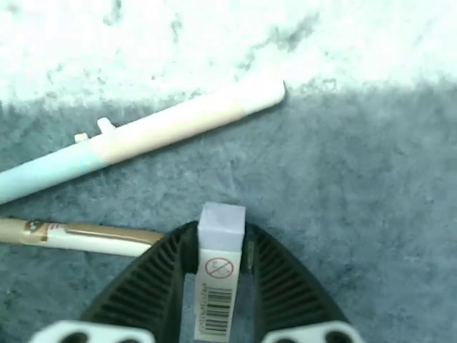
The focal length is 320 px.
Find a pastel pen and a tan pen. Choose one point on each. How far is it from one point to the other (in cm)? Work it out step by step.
Pastel pen: at (163, 132), depth ≈ 11.6 cm
Tan pen: at (78, 236), depth ≈ 13.7 cm
Difference in the image plane ≈ 5.8 cm
Depth difference = 13.7 - 11.6 = 2.1 cm
Straight-line distance = sqrt(difference in the image plane^2 + depth difference^2) = sqrt(5.8^2 + 2.1^2) = 6.2 cm
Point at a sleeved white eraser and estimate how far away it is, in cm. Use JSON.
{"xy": [217, 275], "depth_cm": 12.2}
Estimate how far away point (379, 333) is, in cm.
16.6
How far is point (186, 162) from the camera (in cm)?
13.0
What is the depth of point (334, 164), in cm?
12.9
